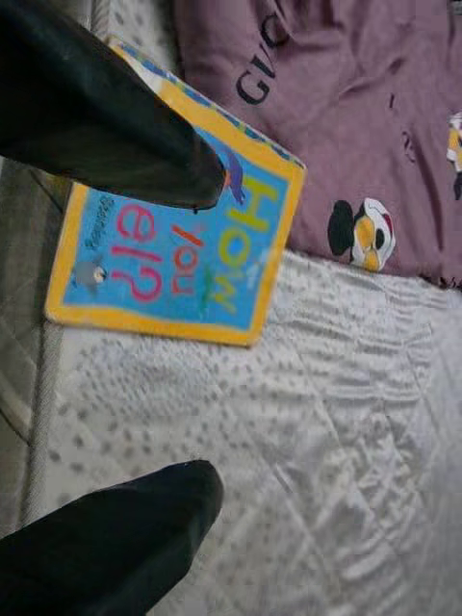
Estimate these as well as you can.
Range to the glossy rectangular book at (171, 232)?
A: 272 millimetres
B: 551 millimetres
A: 272 millimetres
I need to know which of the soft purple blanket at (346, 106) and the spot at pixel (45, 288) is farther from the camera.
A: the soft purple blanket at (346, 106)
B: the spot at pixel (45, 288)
A: the soft purple blanket at (346, 106)
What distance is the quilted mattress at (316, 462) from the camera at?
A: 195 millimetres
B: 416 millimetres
B: 416 millimetres
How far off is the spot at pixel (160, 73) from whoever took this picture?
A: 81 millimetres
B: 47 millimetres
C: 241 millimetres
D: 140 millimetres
C: 241 millimetres
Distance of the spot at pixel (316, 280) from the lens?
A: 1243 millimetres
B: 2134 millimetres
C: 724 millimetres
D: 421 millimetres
D: 421 millimetres
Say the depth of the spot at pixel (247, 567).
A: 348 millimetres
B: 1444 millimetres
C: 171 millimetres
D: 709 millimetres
A: 348 millimetres
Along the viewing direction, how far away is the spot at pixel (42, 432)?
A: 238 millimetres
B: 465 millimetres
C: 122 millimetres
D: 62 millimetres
A: 238 millimetres
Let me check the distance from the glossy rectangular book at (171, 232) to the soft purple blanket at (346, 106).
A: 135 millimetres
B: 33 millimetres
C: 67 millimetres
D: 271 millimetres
D: 271 millimetres
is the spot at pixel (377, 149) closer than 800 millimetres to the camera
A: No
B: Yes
B: Yes
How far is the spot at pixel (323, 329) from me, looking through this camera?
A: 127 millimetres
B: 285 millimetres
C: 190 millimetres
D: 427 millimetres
D: 427 millimetres
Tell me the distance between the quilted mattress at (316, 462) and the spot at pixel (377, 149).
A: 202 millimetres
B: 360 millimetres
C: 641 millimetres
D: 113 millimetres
B: 360 millimetres
